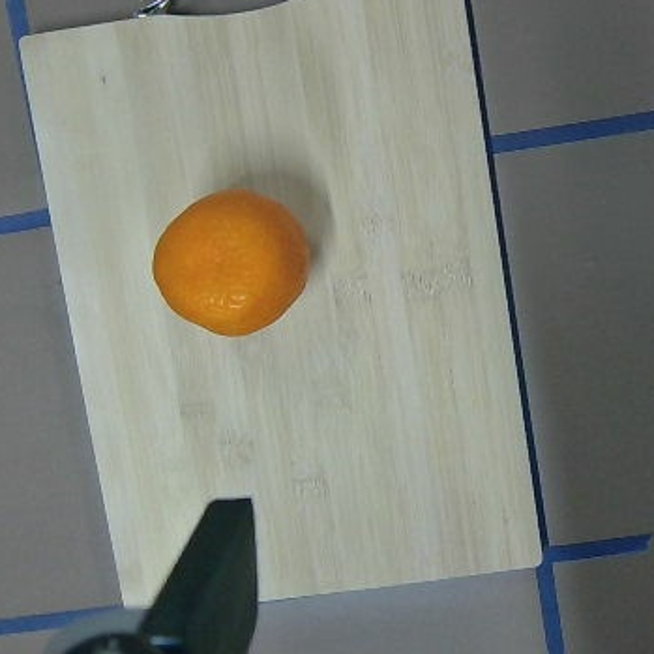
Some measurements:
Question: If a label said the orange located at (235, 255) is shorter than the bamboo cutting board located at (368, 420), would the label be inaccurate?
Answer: no

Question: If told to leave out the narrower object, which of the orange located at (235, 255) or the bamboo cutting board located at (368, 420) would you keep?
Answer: the bamboo cutting board

